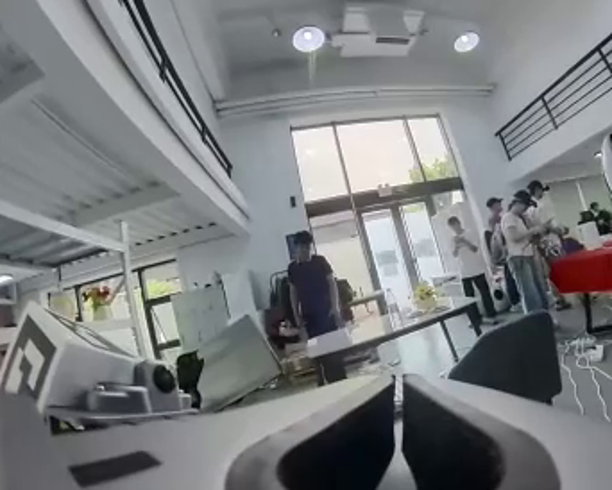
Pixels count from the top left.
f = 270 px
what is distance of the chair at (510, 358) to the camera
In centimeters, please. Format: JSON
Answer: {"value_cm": 65.2}
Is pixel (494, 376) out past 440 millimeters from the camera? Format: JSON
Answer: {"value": true}
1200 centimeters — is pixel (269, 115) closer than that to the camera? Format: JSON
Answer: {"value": true}
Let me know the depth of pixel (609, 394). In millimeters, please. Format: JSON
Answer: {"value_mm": 751}
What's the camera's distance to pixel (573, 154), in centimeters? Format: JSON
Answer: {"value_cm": 346.3}
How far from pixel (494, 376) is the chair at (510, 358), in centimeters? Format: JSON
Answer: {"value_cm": 8.0}
